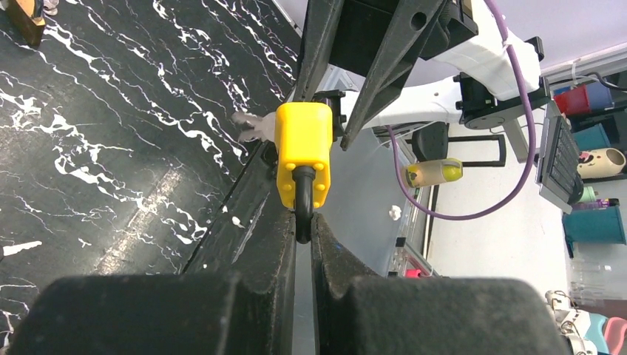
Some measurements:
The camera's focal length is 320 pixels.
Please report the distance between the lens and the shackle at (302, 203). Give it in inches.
~5.5 inches
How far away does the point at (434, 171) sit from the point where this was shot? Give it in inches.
~35.6 inches
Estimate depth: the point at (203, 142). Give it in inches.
~20.8 inches
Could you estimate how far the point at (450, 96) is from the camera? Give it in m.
~0.500 meters
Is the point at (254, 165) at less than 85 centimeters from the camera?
yes
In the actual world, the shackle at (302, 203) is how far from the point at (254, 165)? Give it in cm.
~47.1 centimeters
